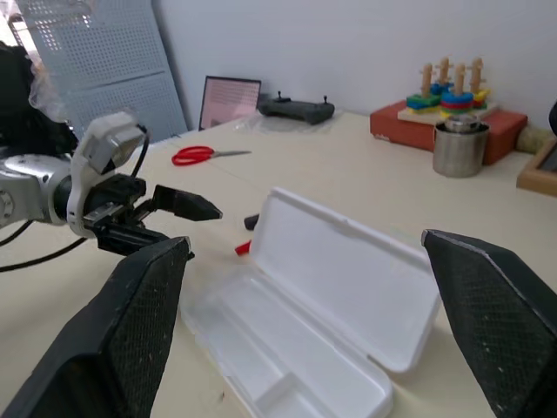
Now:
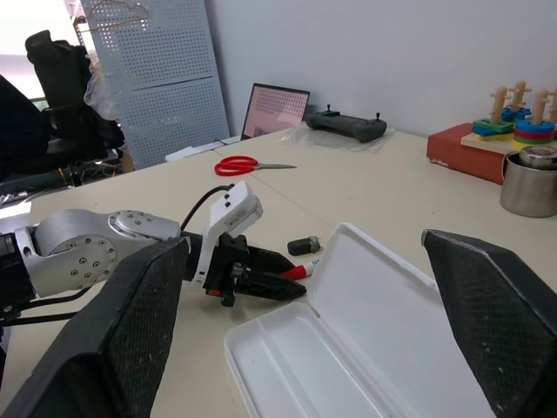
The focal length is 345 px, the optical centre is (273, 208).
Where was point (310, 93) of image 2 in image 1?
[261, 82]
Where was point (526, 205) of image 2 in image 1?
[454, 168]
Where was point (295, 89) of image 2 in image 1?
[246, 79]
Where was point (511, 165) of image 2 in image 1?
[439, 133]
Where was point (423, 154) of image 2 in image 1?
[367, 131]
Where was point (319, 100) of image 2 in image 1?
[271, 88]
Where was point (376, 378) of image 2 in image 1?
[323, 319]
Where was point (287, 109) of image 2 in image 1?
[241, 99]
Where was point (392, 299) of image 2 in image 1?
[330, 249]
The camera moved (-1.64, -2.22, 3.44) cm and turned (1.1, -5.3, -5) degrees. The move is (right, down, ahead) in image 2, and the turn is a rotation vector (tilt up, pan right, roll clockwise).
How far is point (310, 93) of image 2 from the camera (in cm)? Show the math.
Match in image 1: (261, 82)
Lens distortion: small
Without the rotation = (261, 82) rotated by (-1.1, 5.3, 5) degrees = (304, 90)
Disparity in x = 304 - 310 = -6 px, too small to triangulate
Depth by eye ≈ 108.9 cm
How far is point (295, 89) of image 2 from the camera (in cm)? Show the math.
Match in image 1: (246, 79)
Lens distortion: small
Without the rotation = (246, 79) rotated by (-1.1, 5.3, 5) degrees = (289, 86)
Disparity in x = 289 - 295 = -6 px, too small to triangulate
Depth by eye ≈ 114.9 cm
